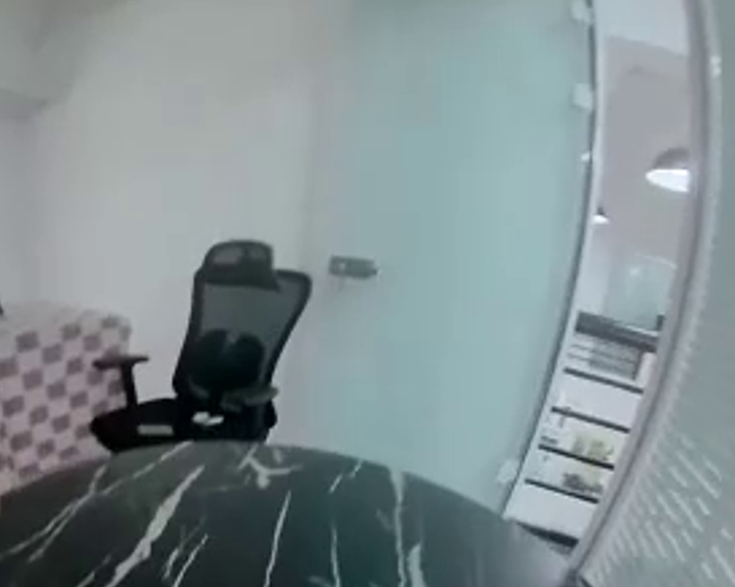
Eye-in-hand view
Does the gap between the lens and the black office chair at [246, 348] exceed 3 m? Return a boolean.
false

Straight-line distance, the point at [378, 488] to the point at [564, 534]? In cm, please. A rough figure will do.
about 198 cm

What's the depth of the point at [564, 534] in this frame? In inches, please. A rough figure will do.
about 78 in

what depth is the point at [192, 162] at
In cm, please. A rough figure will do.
about 198 cm

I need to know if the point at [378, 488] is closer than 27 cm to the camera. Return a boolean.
false

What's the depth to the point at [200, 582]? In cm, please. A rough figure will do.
about 30 cm

